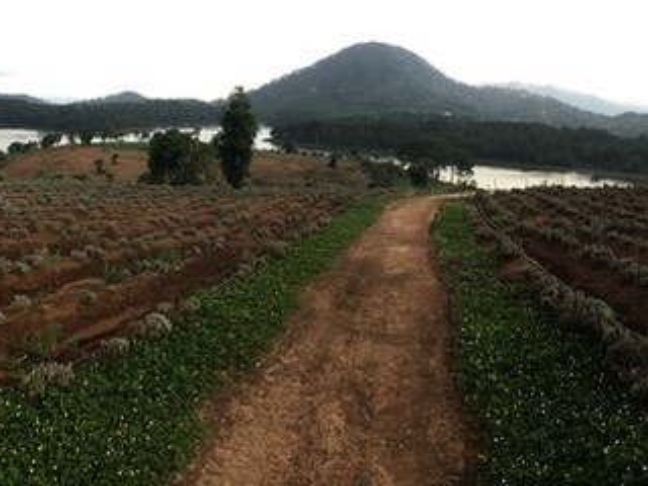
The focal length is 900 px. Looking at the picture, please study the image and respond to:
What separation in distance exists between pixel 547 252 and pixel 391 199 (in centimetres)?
2858

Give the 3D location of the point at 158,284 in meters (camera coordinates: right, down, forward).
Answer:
(-4.04, 1.08, 25.45)

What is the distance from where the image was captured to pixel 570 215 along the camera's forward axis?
44222mm

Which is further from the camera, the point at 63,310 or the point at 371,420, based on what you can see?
the point at 63,310

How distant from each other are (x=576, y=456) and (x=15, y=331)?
38.1 feet

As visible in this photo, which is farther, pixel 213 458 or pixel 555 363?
pixel 555 363

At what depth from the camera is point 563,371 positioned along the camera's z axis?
51.7ft

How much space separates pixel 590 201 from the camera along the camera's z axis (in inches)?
2079

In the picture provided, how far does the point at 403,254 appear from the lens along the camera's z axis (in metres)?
29.8

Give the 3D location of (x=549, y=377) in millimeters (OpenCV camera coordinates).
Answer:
(3991, 2409, 15656)

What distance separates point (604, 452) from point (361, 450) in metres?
3.63

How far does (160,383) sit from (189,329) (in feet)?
10.6

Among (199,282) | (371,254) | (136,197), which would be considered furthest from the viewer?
(136,197)

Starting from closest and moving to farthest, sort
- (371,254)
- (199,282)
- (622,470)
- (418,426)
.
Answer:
(622,470)
(418,426)
(199,282)
(371,254)

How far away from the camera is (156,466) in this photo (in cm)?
1304

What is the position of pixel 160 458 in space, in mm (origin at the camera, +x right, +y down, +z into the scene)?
(-2075, 2931, 13250)

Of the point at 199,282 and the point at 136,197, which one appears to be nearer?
the point at 199,282

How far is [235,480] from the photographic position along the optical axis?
12948 millimetres

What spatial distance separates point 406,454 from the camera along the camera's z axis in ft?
44.5

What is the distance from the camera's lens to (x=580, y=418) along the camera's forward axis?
1360 centimetres

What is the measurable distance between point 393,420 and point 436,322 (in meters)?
5.57

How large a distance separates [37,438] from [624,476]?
306 inches

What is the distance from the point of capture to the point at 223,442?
46.1 ft
